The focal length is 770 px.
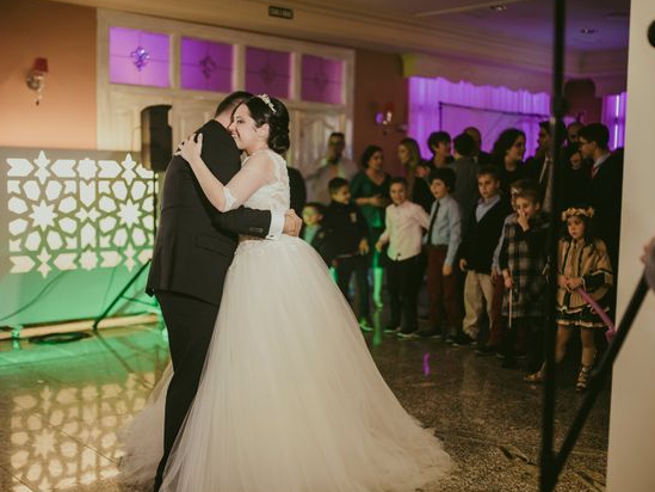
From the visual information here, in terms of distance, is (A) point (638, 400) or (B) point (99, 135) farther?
(B) point (99, 135)

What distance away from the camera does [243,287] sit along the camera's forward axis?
2957 mm

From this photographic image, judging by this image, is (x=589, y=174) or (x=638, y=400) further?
(x=589, y=174)

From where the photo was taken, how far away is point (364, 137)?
9.13m

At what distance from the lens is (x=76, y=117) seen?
6.79m

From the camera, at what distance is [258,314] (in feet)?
9.64

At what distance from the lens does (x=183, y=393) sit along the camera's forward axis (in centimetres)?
292

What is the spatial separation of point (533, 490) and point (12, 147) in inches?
187

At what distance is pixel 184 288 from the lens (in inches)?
113

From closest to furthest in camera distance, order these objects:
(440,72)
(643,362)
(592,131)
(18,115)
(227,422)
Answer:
(643,362)
(227,422)
(592,131)
(18,115)
(440,72)

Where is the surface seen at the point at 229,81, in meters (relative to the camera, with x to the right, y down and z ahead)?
(-1.00, -1.69, 7.97)

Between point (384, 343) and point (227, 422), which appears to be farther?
point (384, 343)

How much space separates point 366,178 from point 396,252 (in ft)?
4.02

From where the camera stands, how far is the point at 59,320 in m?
6.37

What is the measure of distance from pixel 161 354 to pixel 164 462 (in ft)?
8.92

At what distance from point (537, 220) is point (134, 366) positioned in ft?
9.39

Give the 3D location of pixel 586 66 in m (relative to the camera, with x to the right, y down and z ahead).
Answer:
(3.78, -2.62, 11.21)

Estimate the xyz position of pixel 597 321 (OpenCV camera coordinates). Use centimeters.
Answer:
(160, 45, 453)

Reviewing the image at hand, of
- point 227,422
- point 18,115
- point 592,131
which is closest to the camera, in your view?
point 227,422

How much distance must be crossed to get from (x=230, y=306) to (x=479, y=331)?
130 inches

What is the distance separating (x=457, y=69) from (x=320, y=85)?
2133 mm

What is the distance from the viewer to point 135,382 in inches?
189

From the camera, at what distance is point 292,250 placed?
10.2 feet
